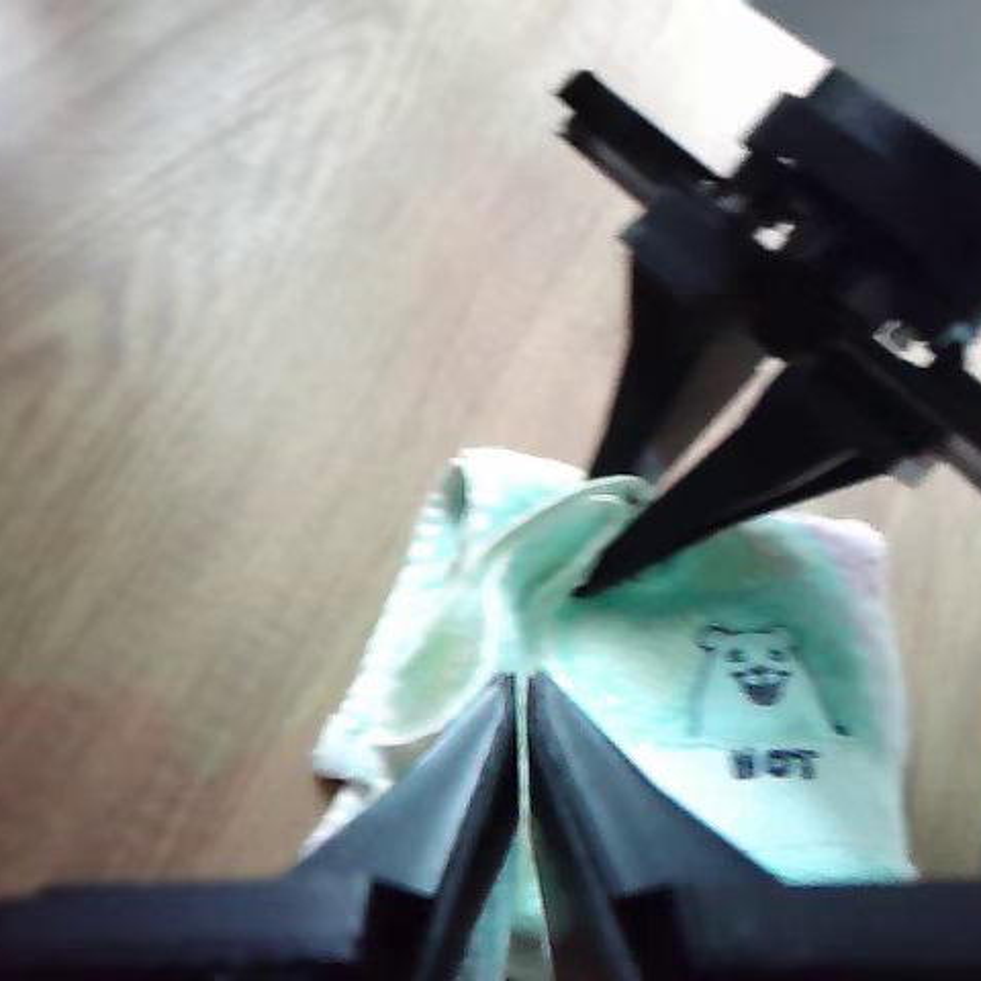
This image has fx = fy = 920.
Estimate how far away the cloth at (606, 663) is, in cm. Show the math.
Physical size ≈ 12.6 cm
Edges: (366, 646), (898, 684)
Size in the image = √((898 - 366)² + (684 - 646)²) = 533 px
Depth = focal length × physical size / size in the image = 920 × 12.6 / 533 = 21.7 cm
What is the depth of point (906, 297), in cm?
17.8
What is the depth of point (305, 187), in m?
0.306
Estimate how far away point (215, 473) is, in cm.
24.4
